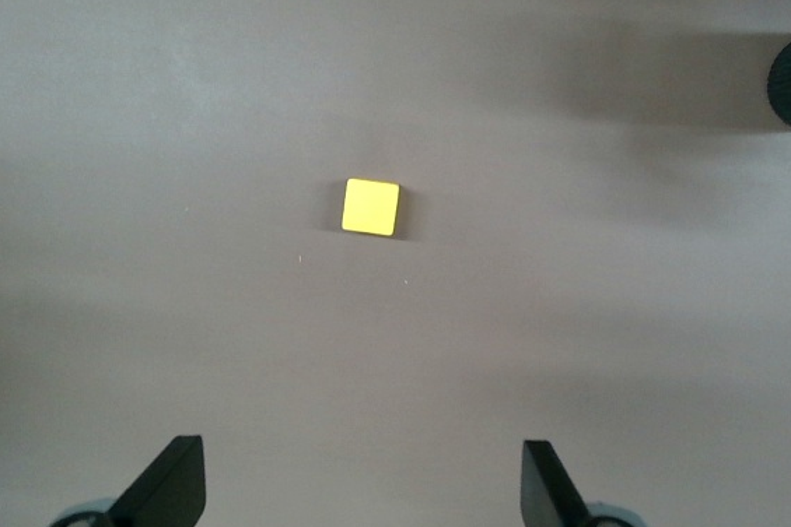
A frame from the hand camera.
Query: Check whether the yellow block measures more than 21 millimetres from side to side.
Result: yes
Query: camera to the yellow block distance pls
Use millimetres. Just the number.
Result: 515
